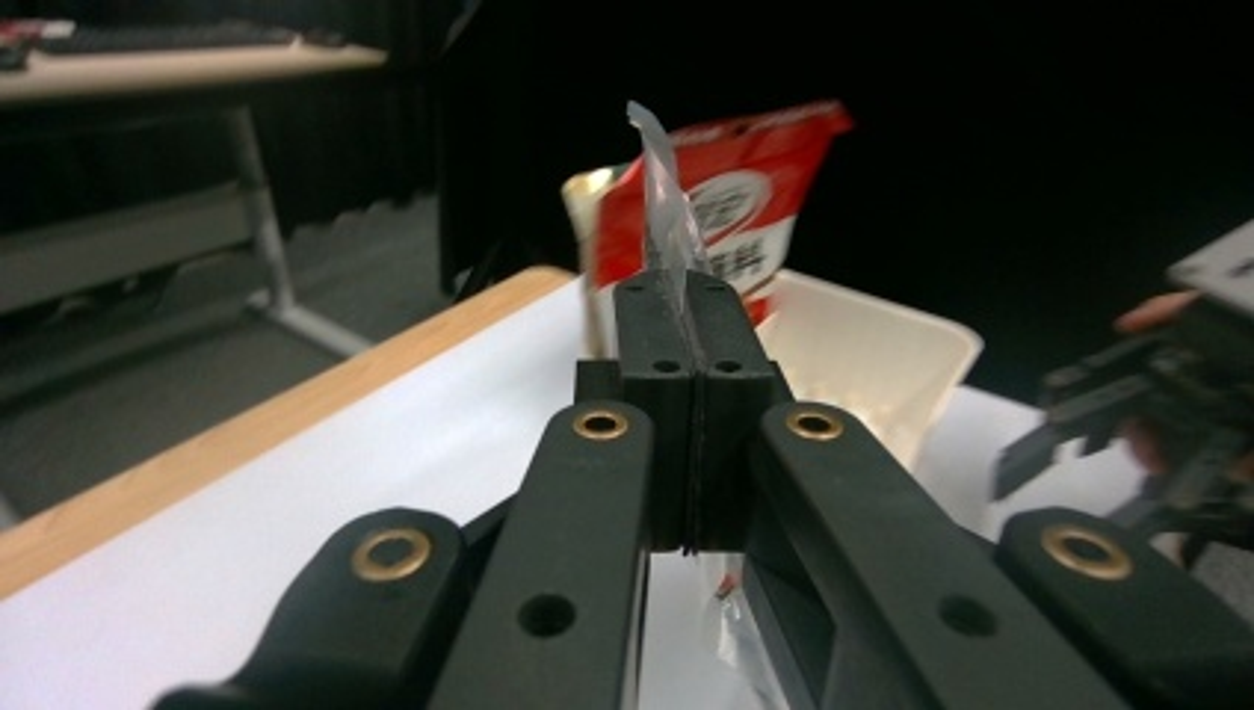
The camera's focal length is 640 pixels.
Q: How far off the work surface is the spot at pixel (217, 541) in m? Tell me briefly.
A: Measured up from the work surface, the spot at pixel (217, 541) is at 0.000 metres.
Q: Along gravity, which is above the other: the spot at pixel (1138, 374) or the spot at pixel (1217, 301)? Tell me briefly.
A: The one that's higher is the spot at pixel (1217, 301).
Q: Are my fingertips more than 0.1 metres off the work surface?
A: Yes.
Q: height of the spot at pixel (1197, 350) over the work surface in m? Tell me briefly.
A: The spot at pixel (1197, 350) is 0.130 metres above the work surface.
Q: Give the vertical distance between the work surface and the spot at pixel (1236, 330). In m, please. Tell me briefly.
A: Relative to the work surface, the height of the spot at pixel (1236, 330) is 0.147 metres.
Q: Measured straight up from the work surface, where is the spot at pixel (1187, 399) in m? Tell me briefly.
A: Measured up from the work surface, the spot at pixel (1187, 399) is at 0.113 metres.
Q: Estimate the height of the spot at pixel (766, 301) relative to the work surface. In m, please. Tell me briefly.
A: Measured up from the work surface, the spot at pixel (766, 301) is at 0.066 metres.
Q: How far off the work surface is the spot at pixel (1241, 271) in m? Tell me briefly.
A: The spot at pixel (1241, 271) is 0.172 metres above the work surface.
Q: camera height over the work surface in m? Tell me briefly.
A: The lens's height over the work surface is 0.269 metres.
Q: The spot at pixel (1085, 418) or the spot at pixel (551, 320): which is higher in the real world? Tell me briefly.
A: The one that's higher is the spot at pixel (1085, 418).
